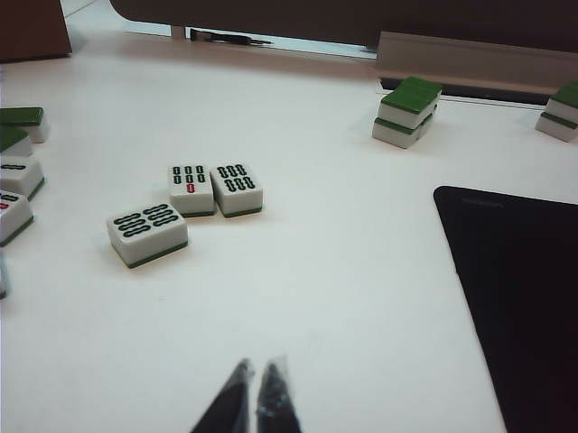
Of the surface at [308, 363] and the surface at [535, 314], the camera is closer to the surface at [308, 363].
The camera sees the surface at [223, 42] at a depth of 71.7cm.
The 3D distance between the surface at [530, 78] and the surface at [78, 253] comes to 70.4cm.
